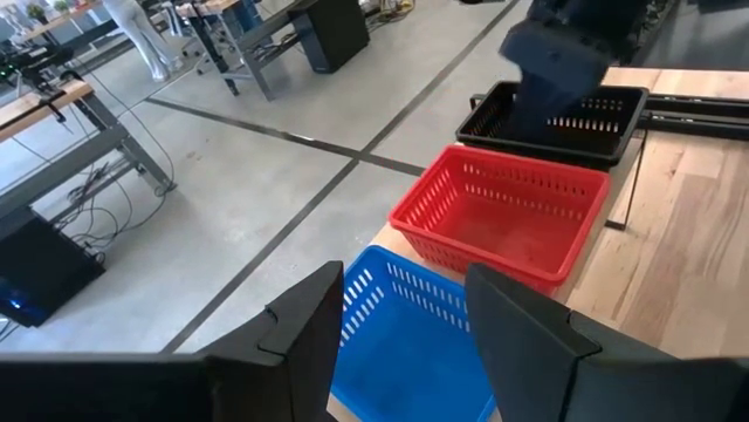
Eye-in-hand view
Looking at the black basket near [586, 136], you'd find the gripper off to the left in this shot.
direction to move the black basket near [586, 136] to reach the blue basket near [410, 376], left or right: left
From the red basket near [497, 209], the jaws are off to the left as seen in the photo.
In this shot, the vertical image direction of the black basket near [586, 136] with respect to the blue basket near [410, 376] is up.
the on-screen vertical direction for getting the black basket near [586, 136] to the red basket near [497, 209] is down
